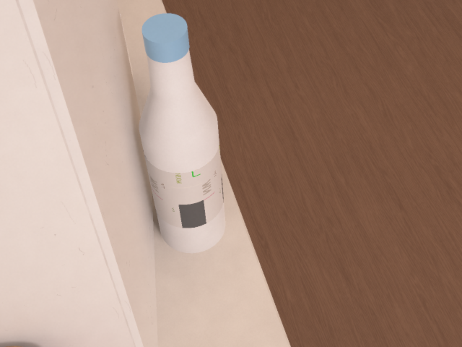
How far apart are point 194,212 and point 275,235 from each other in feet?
3.13

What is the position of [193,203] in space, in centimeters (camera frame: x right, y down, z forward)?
(-3.0, 2.4, 56.7)

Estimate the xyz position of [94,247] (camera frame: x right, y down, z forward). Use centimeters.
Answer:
(-7.1, 3.9, 36.6)

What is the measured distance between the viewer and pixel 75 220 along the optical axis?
0.35 metres

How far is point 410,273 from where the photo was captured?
144.7 cm

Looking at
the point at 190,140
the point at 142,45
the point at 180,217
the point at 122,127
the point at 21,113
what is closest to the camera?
the point at 21,113

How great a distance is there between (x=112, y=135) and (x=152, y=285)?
0.632ft

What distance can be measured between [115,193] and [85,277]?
0.05 m

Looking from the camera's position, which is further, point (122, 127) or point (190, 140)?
point (190, 140)

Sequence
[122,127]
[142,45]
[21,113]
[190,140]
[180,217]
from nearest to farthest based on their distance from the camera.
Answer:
[21,113] < [122,127] < [190,140] < [180,217] < [142,45]

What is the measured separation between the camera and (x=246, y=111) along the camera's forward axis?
174.6 centimetres

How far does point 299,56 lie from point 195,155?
1388 mm

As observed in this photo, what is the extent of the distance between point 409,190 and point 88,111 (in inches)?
52.10

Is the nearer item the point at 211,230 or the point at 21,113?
the point at 21,113

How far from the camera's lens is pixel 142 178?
1.926 ft

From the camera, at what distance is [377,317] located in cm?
138.9

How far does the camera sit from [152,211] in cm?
65.3

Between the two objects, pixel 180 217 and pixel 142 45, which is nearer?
pixel 180 217

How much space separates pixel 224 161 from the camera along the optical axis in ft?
5.41

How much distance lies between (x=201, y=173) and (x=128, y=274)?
0.435 feet

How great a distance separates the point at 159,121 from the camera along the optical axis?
19.89 inches

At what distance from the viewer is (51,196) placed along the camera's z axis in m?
0.33

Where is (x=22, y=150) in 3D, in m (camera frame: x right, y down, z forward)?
(-0.090, -0.010, 0.302)
